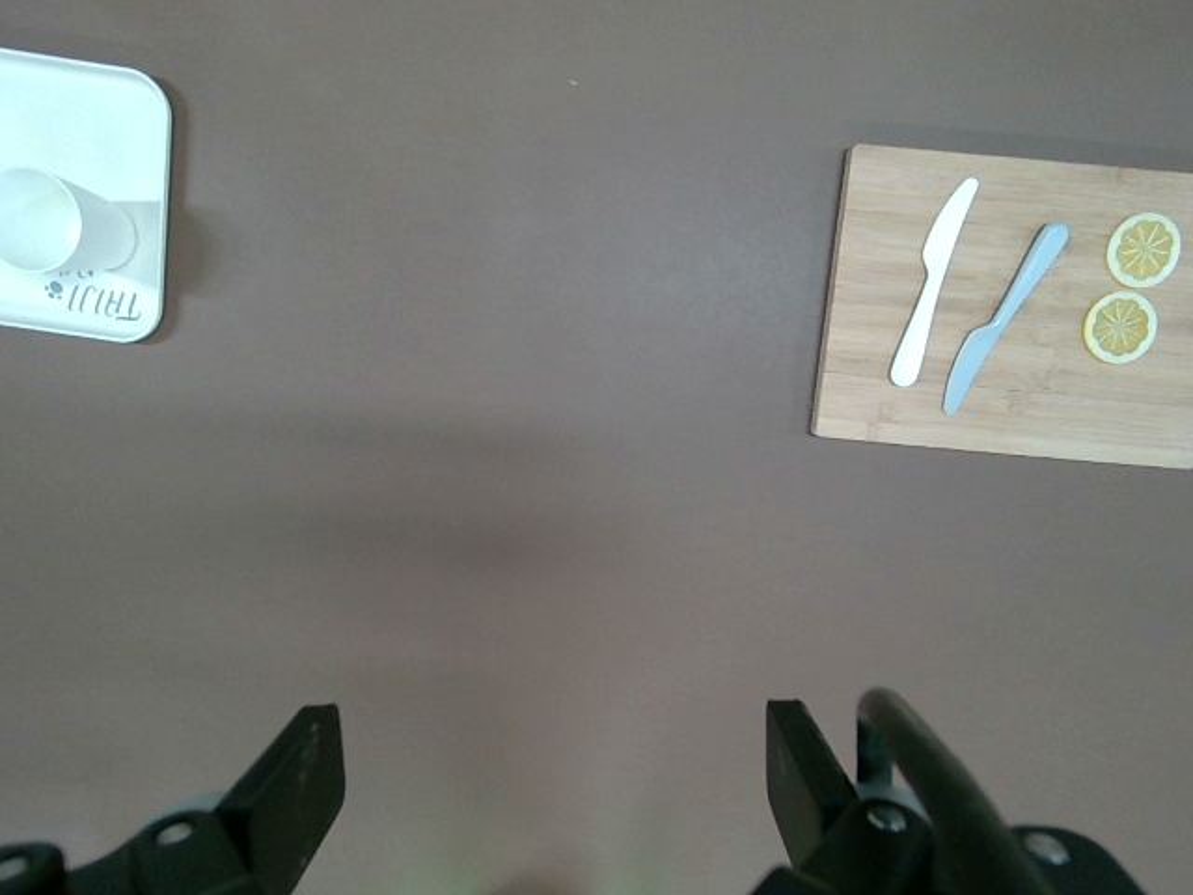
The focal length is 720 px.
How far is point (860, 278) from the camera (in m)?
0.591
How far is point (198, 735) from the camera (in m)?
0.677
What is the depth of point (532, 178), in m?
0.596
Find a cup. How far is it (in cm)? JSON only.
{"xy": [38, 220], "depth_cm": 60.2}
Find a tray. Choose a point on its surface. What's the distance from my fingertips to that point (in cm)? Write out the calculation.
Where the fingertips would meet: pixel (552, 713), depth: about 16.4 cm
Tray: pixel (112, 308), depth: about 61.4 cm
Ahead = object depth - fingertip depth = 61.4 - 16.4 = 45.0 cm
Right of the fingertips: about -40.8 cm
Down from the fingertips: about -18.2 cm
Straight-line distance = sqrt(ahead^2 + right^2 + down^2) = sqrt(45.0^2 + (-40.8)^2 + (-18.2)^2) = 63.4 cm
